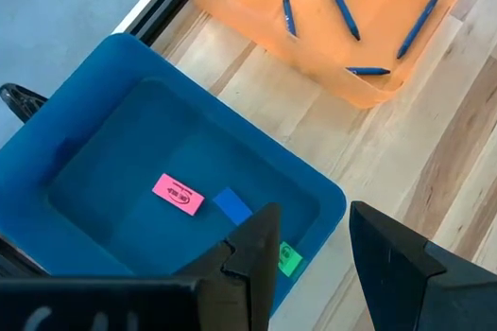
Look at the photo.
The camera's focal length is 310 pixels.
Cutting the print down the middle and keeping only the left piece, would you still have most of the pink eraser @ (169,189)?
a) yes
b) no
a
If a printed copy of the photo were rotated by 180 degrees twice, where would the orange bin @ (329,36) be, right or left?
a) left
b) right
b
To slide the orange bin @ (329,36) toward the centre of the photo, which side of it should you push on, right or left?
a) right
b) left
a
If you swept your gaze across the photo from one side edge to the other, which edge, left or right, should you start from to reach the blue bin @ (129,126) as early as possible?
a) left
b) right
a
